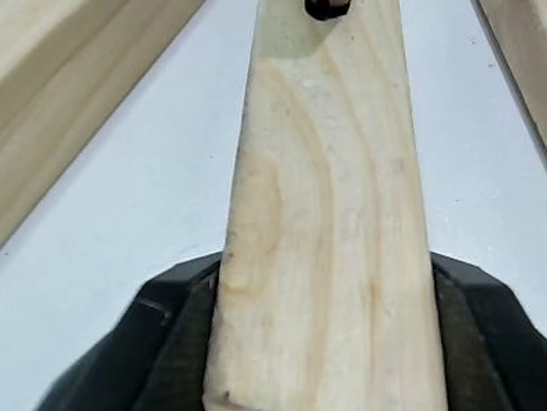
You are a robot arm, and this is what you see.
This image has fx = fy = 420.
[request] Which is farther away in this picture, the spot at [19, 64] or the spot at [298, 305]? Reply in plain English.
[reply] The spot at [19, 64].
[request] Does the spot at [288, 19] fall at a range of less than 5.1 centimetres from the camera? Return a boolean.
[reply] False
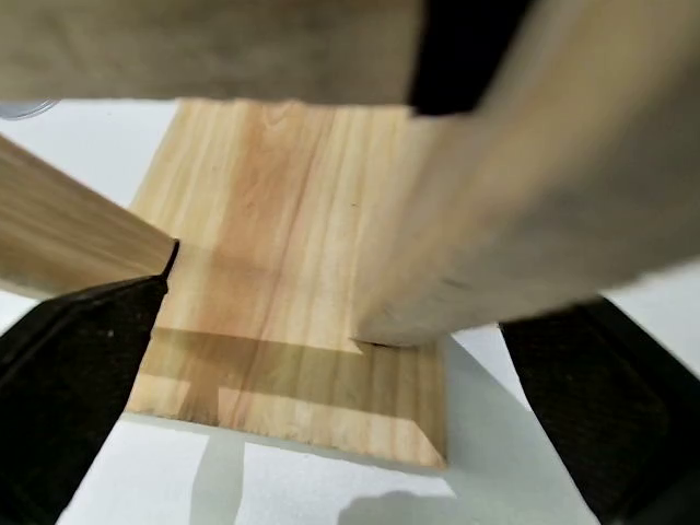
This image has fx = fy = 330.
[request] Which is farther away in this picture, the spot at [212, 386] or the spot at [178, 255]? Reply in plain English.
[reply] The spot at [178, 255].
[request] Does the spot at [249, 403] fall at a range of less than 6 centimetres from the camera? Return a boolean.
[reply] False
